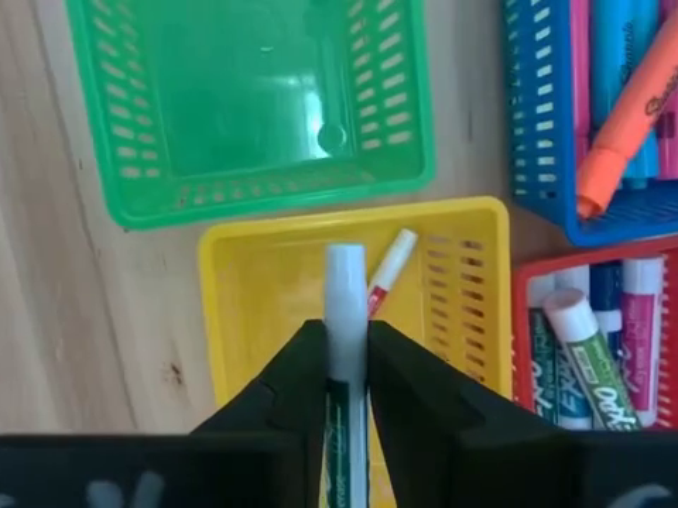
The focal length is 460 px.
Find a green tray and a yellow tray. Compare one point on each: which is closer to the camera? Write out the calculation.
Green tray: pixel (257, 198), depth ≈ 15.8 cm
Yellow tray: pixel (257, 305), depth ≈ 21.8 cm
Depths: 15.8 < 21.8
Closer: green tray
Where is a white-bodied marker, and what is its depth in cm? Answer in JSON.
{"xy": [343, 305], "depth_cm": 9.8}
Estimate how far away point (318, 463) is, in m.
0.078
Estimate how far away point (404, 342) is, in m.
0.092
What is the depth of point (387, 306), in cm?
22.6
